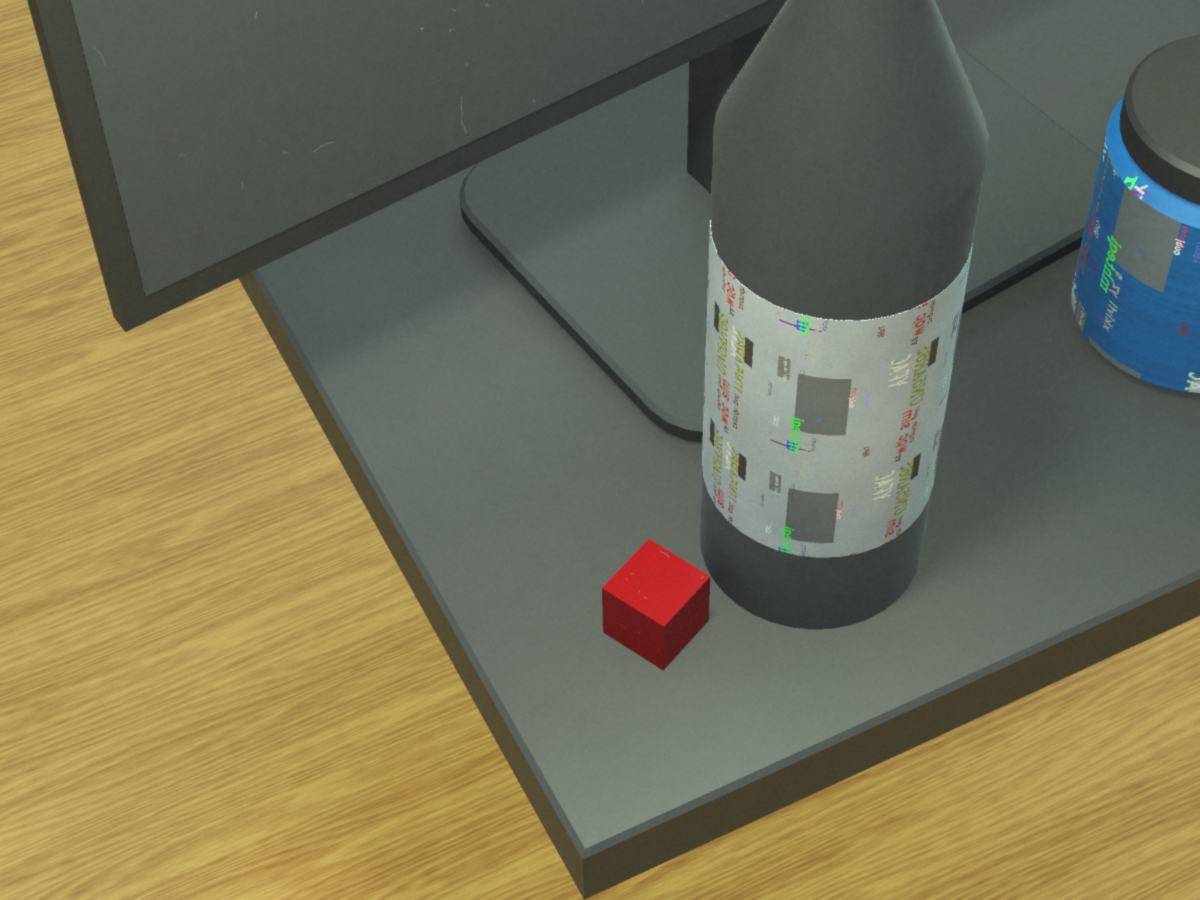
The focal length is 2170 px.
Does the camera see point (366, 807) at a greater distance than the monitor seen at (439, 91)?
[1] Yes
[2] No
[1]
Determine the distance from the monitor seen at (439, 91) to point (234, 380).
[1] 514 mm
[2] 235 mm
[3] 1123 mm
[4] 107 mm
[3]
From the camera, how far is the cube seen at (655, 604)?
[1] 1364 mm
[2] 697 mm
[2]
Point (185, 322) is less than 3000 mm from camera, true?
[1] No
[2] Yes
[2]
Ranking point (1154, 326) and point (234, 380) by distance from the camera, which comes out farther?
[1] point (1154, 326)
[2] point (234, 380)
[2]
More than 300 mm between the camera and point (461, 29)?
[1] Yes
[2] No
[1]
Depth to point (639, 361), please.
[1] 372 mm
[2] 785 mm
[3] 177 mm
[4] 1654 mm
[2]
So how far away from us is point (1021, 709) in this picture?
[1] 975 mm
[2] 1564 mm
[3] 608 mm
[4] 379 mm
[2]
